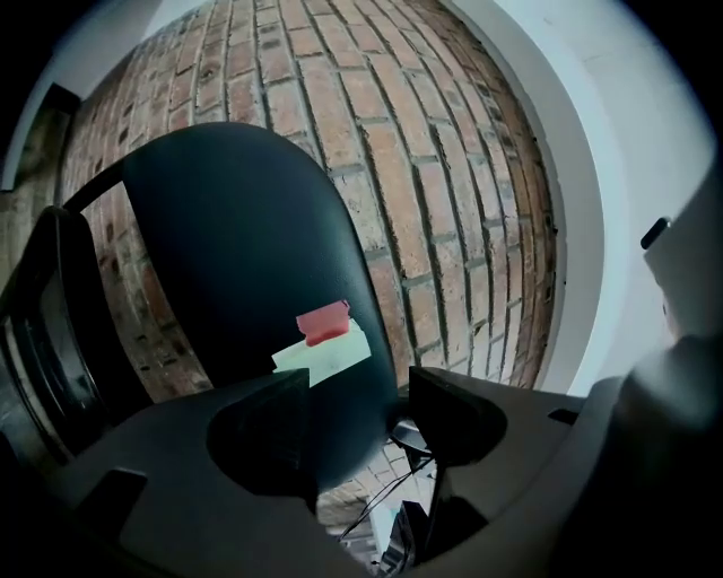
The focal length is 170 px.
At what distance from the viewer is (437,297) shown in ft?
0.820

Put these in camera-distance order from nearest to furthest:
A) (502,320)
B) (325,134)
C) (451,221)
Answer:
(325,134)
(451,221)
(502,320)

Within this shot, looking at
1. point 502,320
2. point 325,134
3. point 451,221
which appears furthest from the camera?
point 502,320

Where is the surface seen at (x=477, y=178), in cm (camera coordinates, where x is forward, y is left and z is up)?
(22.4, -19.6, 17.7)

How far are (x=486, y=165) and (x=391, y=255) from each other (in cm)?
24.8

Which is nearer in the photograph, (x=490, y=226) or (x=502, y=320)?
(x=490, y=226)

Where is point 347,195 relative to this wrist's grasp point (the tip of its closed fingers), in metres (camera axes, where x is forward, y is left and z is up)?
(0.090, 0.023, 0.166)

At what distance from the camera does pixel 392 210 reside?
21.3cm

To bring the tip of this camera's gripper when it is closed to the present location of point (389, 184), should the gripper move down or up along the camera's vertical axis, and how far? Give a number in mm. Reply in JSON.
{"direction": "up", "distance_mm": 187}

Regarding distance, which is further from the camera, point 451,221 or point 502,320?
point 502,320

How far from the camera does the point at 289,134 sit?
17.0 centimetres

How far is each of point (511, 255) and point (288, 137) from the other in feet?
1.374

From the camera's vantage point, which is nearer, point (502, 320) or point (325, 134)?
point (325, 134)

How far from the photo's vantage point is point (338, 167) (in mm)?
190

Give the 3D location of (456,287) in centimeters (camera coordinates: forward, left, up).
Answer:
(25.3, -15.7, -0.3)

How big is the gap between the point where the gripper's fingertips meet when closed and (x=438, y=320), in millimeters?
192

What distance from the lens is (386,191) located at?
20.6 centimetres

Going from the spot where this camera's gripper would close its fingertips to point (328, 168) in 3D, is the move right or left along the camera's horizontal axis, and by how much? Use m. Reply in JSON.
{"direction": "left", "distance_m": 0.047}

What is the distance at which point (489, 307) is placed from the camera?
0.911 feet

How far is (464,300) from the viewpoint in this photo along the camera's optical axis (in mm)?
262

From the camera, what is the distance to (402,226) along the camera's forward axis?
219 millimetres

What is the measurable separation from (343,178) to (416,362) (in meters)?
0.300

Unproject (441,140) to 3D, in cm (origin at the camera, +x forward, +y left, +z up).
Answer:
(20.2, -12.6, 22.4)

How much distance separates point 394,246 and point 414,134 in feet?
0.567

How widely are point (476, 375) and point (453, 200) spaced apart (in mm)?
360

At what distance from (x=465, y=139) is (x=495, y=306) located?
1.012 feet

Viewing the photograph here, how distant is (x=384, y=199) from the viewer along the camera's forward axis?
20.8cm
